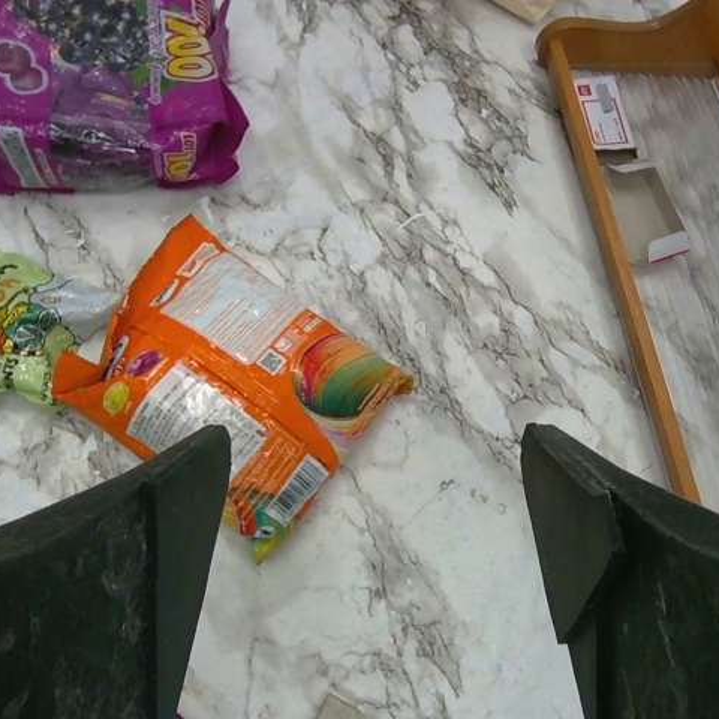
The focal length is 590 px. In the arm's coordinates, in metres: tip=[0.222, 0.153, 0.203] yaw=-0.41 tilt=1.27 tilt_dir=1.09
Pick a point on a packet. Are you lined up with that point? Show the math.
Packet: pixel (211, 345)
Where the gripper would land if lowered vertically: (310, 524)
Offset right in the picture ≈ -0.058 m
Offset up in the picture ≈ 0.085 m
Picture right, in the arm's axes = (cos(yaw), sin(yaw)) = (cos(-0.41), sin(-0.41)) = (0.917, -0.399)
Picture up, in the arm's axes = (-sin(yaw), cos(yaw)) = (0.399, 0.917)
Move = offset right × picture right + offset up × picture up = -0.058 × (0.917, -0.399) + 0.085 × (0.399, 0.917) = (-0.019, 0.101) m
New position = tip + move = (0.222, 0.153) + (-0.019, 0.101) = (0.203, 0.254) m
Length of the move = √((-0.019)² + 0.101²) = 0.103 m
Lined up (within 0.02 m)? 0.103 ≥ 0.02, so no
